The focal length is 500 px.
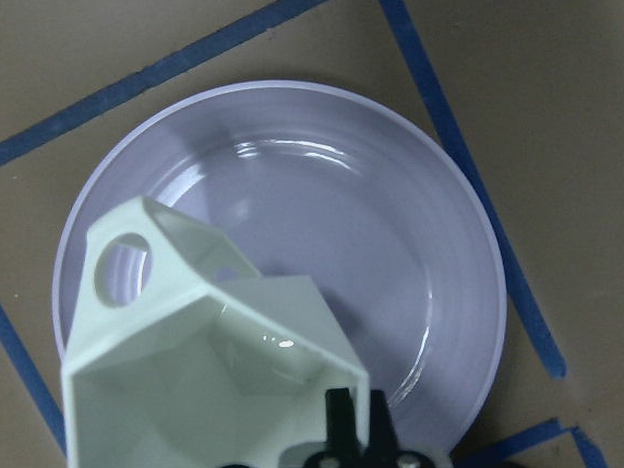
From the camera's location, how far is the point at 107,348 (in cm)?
15.6

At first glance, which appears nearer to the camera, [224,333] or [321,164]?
[224,333]

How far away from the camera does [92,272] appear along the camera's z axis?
0.575ft

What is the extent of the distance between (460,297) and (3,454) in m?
0.24

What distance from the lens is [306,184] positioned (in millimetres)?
234

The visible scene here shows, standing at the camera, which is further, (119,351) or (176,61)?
(176,61)

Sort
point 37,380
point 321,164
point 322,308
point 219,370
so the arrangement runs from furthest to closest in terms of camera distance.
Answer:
point 37,380, point 321,164, point 219,370, point 322,308

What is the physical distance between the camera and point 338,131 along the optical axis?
223mm

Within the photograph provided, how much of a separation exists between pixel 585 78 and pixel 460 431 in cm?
17.0

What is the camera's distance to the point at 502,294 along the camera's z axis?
215mm

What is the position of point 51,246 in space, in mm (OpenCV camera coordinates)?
(-126, 6, 247)

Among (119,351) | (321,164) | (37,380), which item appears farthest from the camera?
(37,380)

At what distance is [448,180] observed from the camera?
0.703 feet

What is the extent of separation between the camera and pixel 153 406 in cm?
17.9

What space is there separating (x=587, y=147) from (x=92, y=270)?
21.7 cm

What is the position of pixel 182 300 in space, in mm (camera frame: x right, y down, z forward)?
(-38, 20, 151)

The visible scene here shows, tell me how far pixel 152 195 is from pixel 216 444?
4.43 inches

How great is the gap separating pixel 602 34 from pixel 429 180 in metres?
0.10

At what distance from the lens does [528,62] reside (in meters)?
0.23

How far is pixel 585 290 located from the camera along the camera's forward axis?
0.24 m

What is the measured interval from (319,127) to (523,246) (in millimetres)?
112

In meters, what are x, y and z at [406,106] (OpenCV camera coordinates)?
(0.044, -0.059, 0.231)

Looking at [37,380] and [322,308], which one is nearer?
[322,308]
